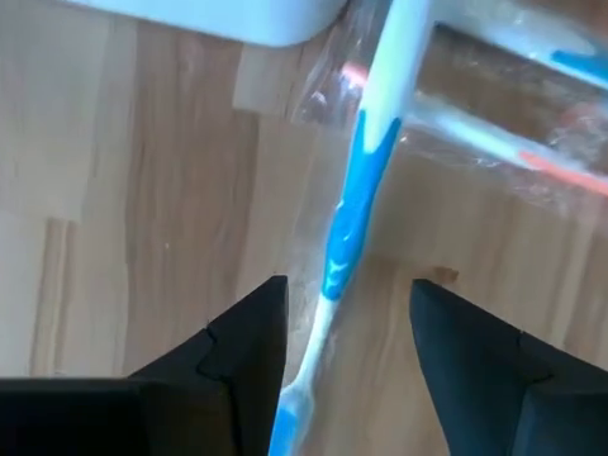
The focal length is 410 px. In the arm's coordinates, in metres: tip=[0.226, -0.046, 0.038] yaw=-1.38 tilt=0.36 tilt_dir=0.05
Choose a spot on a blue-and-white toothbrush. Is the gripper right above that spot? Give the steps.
Blue-and-white toothbrush: pixel (356, 217)
Where the gripper would land: (340, 290)
Error right in the image ≈ 0.005 m
Error up in the image ≈ 0.024 m
Image right, in the arm's axes = (cos(yaw), sin(yaw)) = (cos(-1.38), sin(-1.38)) = (0.190, -0.982)
Image up, in the arm's axes = (-sin(yaw), cos(yaw)) = (0.982, 0.190)
Move = error right × image right + error up × image up = 0.005 × (0.190, -0.982) + 0.024 × (0.982, 0.190) = (0.025, 0.000) m
New position = tip + move = (0.226, -0.046) + (0.025, 0.000) = (0.251, -0.046) m
Length of the move = √(0.025² + 0.000²) = 0.025 m
Lined up (within 0.02 m)? 0.025 ≥ 0.02, so no
